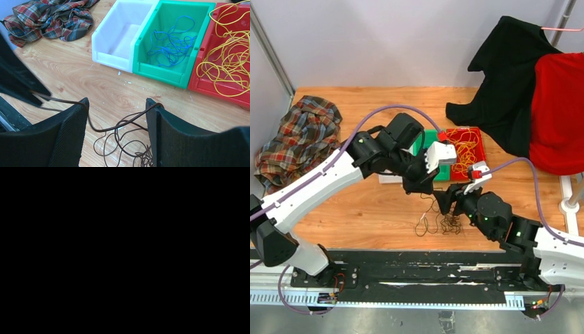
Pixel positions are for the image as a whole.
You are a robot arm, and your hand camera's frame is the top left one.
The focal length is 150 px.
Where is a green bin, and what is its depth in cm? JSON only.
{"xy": [162, 74], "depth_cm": 30.6}
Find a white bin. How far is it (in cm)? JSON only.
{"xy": [111, 57], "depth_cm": 36.0}
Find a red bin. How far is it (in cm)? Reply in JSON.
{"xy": [210, 87], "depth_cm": 26.4}
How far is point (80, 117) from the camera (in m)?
0.12
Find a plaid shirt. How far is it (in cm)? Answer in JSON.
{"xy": [47, 15], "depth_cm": 51.0}
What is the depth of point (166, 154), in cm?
8.2
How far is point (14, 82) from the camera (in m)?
0.09
